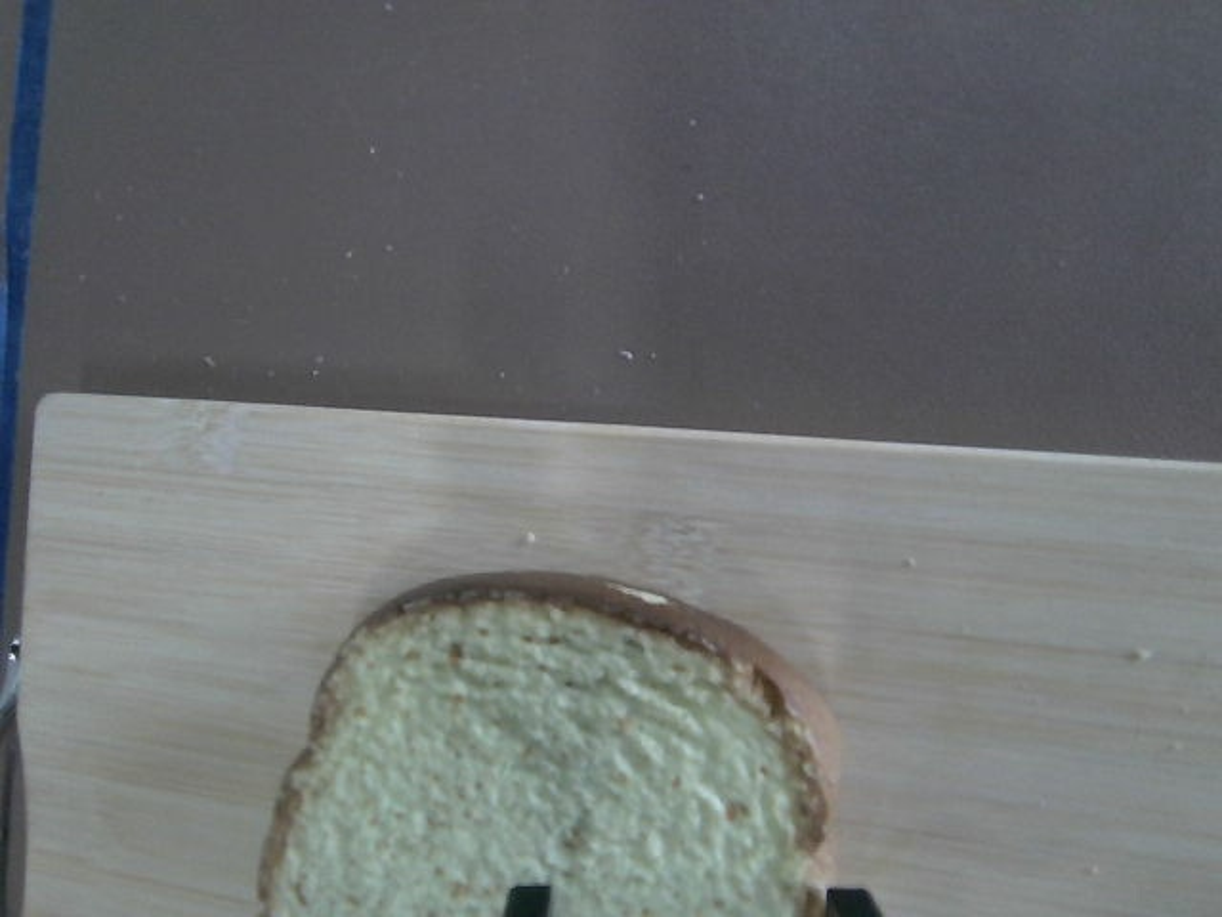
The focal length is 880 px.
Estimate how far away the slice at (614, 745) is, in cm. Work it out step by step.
Real size ≈ 10.5 cm
Edge pixels: (308, 745), (835, 745)
Size in the image = 835 - 308 = 527 px
Distance = focal length × real size / size in the image = 880 × 10.5 / 527 = 17.5 cm
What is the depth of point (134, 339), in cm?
23.0
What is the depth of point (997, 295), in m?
0.181
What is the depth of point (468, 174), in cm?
20.9
